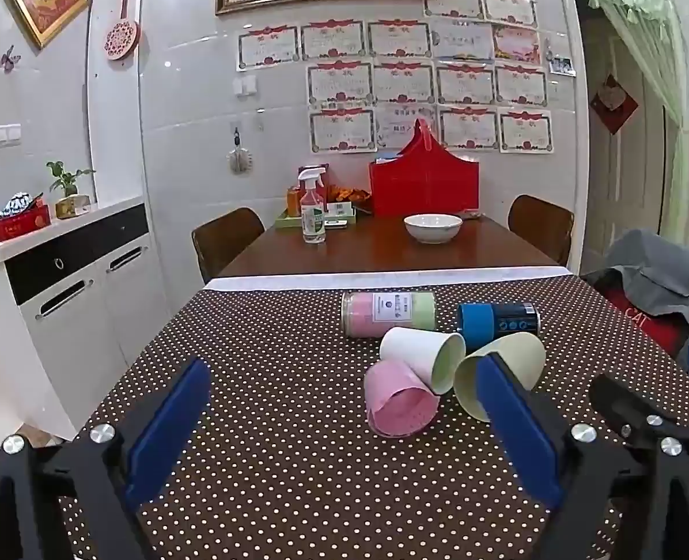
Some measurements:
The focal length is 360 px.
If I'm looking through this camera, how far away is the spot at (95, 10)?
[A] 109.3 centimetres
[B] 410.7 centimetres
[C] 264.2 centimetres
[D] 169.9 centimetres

A

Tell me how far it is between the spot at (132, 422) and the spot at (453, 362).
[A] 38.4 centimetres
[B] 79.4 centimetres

A

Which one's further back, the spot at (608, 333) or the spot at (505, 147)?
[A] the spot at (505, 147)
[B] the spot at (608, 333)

A

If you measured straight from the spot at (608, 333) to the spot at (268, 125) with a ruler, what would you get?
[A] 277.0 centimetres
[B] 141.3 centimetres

B

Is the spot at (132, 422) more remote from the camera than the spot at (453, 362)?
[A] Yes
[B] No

B

